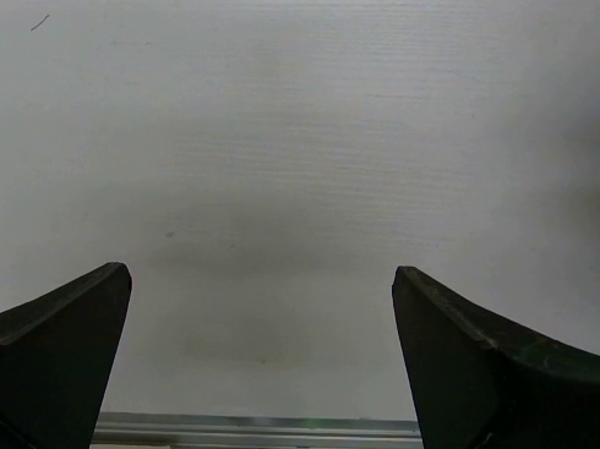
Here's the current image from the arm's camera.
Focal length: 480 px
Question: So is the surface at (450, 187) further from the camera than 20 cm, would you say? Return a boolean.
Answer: true

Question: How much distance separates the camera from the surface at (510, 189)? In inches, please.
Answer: 11.5 in

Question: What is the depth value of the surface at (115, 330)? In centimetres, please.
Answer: 13.7 cm

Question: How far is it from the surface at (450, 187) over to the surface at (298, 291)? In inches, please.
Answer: 4.4 in

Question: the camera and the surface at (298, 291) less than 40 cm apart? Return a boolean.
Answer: true

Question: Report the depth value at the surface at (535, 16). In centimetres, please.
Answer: 26.1 cm

